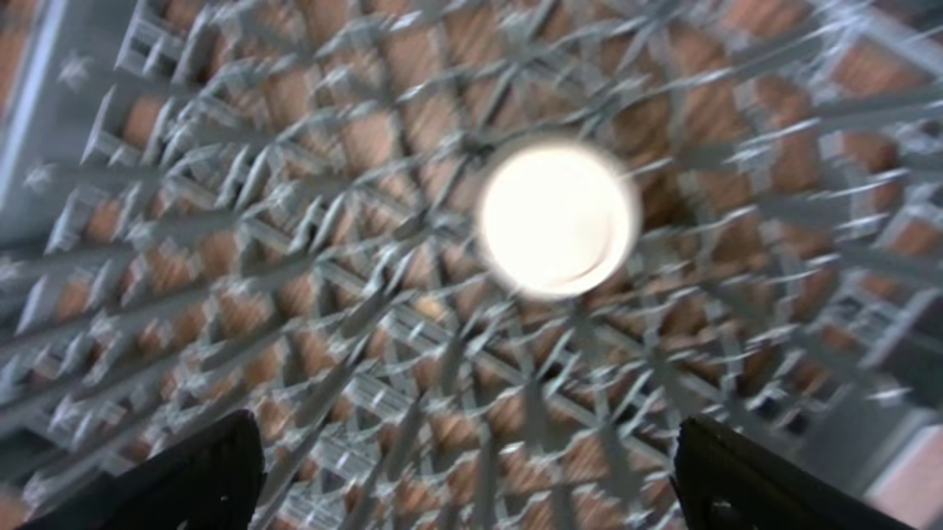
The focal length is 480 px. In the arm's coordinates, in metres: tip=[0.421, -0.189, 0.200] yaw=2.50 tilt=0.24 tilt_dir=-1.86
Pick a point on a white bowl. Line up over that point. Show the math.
White bowl: pixel (557, 214)
Going straight down, the gripper lands at: (496, 257)
Offset right in the picture: about 0.024 m
Offset up in the picture: about 0.037 m
Picture right, in the arm's axes = (cos(yaw), sin(yaw)) = (cos(2.50), sin(2.50)) = (-0.801, 0.598)
Picture up, in the arm's axes = (-sin(yaw), cos(yaw)) = (-0.598, -0.801)
Move = offset right * picture right + offset up * picture up = 0.024 * (-0.801, 0.598) + 0.037 * (-0.598, -0.801) = (-0.041, -0.015) m
New position = tip + move = (0.421, -0.189) + (-0.041, -0.015) = (0.380, -0.204) m
Length of the move = sqrt((-0.041)^2 + (-0.015)^2) = 0.044 m
Lined up already (within 0.02 m)? 0.044 >= 0.02, so no
